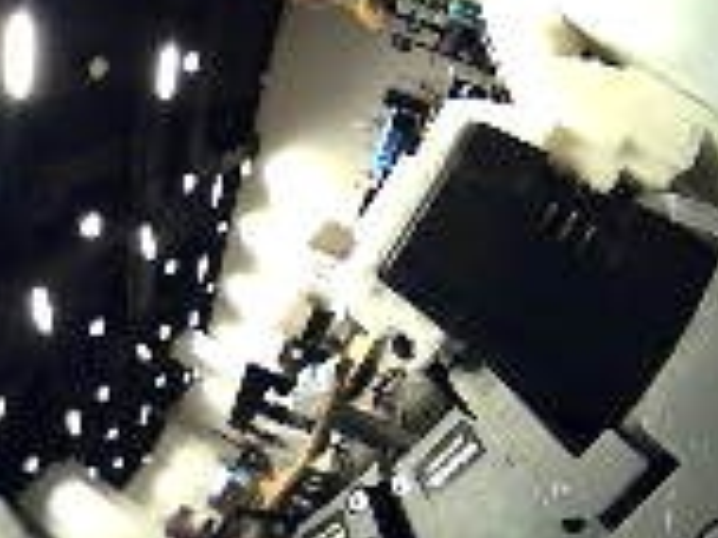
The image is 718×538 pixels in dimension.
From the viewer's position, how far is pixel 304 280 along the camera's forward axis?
6729 millimetres

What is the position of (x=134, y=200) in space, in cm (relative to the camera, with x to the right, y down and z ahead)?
(-290.8, -81.3, 401.9)

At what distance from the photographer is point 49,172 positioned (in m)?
2.615

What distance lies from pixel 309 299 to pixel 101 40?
5.157m

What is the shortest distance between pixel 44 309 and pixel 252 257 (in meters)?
4.273

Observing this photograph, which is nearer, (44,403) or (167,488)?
(44,403)

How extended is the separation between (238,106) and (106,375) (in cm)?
510.5

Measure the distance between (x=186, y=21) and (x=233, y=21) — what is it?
1059 mm

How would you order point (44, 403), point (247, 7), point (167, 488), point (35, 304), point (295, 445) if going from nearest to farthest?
point (295, 445) → point (35, 304) → point (44, 403) → point (247, 7) → point (167, 488)

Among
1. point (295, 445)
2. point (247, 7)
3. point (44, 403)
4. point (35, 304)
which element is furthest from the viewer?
point (247, 7)

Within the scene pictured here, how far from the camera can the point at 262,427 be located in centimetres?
159.5

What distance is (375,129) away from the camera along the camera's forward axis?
5.489 meters

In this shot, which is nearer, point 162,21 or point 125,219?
point 162,21

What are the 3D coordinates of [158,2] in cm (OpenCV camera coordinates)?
(-216.6, -292.6, 282.9)

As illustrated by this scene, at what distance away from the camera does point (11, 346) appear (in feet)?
9.443

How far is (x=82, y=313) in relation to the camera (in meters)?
3.971

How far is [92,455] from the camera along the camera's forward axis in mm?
5162

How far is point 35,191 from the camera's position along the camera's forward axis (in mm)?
2545

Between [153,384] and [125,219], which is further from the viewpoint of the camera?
[153,384]

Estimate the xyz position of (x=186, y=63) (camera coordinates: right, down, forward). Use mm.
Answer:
(-2135, -2562, 3660)

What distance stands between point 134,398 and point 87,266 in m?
3.480

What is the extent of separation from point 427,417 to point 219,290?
5871mm

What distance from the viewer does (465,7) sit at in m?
1.056
